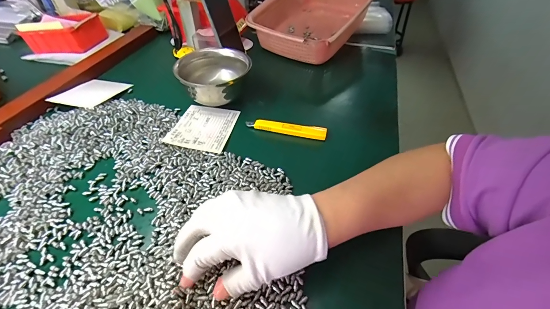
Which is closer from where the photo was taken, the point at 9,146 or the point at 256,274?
the point at 256,274

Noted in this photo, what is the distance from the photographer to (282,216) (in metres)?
0.231

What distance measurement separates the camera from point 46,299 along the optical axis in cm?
25.1

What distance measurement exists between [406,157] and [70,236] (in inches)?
15.39

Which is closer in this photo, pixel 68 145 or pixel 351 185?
pixel 351 185

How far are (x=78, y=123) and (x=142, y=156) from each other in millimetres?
118

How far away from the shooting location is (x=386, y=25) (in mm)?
684

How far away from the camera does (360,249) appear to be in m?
0.280

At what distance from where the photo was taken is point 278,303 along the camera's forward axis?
0.249m

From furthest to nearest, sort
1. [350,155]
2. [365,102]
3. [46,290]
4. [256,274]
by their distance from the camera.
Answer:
[365,102]
[350,155]
[46,290]
[256,274]

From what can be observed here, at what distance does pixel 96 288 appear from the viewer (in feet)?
0.838

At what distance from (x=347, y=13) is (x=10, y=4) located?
0.934 metres

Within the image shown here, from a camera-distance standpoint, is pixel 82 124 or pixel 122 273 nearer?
pixel 122 273

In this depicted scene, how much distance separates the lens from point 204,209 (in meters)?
0.251

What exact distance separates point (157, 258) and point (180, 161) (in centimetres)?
13.4

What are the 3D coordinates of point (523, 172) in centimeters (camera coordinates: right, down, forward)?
(21.3, 1.6, 22.9)

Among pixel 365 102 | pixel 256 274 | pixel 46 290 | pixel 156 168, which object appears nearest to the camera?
pixel 256 274

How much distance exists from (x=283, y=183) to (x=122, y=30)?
0.619 meters

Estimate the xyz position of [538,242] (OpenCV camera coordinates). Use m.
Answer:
(0.193, 0.065, 0.195)

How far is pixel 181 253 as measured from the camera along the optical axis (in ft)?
0.808

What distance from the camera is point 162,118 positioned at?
0.438 m

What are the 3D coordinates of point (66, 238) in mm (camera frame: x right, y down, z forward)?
(-232, 93, 295)

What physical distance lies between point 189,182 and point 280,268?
17.9 centimetres
